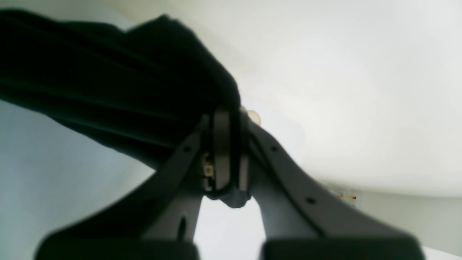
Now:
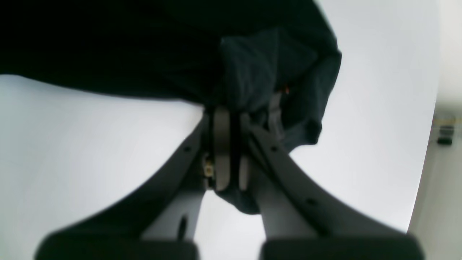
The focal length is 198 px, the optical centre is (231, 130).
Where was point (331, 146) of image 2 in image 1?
[224, 245]
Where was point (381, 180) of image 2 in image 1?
out of view
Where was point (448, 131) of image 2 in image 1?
hidden
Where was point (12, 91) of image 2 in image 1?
[7, 208]
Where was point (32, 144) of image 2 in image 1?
[13, 248]
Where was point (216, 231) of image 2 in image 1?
out of view
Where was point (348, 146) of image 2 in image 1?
[234, 245]
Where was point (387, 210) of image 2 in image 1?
out of view
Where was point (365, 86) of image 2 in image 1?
[248, 206]
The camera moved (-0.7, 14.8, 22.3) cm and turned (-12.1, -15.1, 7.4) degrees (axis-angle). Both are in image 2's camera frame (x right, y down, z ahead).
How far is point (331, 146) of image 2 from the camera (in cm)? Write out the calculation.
In image 1: (224, 245)
Lens distortion: small
Without the rotation = (224, 245) rotated by (12.1, 15.1, -7.4) degrees = (287, 194)
Disparity in y = 194 - 146 = 48 px
Pixels from centre = 194 - 130 = 64 px
Depth = (focal length · move down - pixels from centre · move ahead) / disparity = (198 · 14.8 - 64 · 22.3) / 48 = (2930.4 - 1427.2) / 48 = 1503.2 / 48 = 31.3 cm
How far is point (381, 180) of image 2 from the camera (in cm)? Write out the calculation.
In image 1: out of view, so can't triangulate
Depth ≈ 31.7 cm
